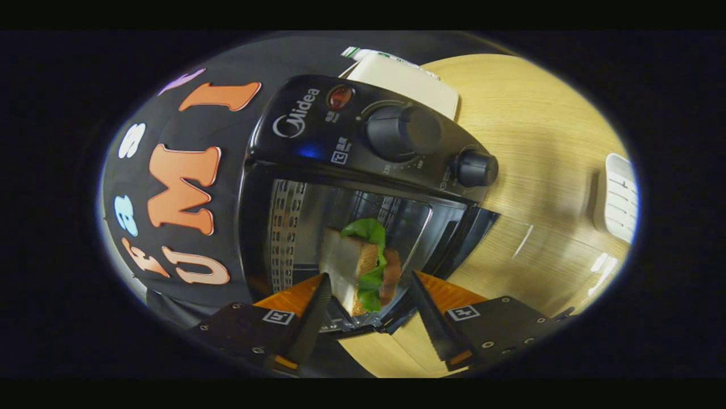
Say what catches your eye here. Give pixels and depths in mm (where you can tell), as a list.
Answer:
- red indicator lamp (338, 97): 73 mm
- reddish filling (391, 276)
- light wood-grain tabletop (539, 170)

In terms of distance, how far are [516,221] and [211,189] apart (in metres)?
0.75

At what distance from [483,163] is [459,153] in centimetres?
2.0

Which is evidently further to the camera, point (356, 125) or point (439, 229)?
point (439, 229)

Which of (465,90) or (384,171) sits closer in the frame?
(384,171)

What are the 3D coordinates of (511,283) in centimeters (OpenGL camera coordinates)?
(14.0, -7.9, -12.6)

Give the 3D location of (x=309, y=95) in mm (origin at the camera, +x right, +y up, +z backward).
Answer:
(-27, 62, -67)

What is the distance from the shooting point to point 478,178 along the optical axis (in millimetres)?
107

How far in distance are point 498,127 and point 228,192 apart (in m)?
0.71

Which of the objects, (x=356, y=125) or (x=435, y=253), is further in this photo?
(x=435, y=253)

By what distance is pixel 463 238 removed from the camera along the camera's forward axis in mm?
166

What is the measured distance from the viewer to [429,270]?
18.6cm

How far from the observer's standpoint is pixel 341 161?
0.09 metres

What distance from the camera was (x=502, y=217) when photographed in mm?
151

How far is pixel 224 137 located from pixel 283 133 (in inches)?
22.93

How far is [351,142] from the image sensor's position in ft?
0.28

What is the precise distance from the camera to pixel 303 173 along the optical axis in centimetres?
8.4

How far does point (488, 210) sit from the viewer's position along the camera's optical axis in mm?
153
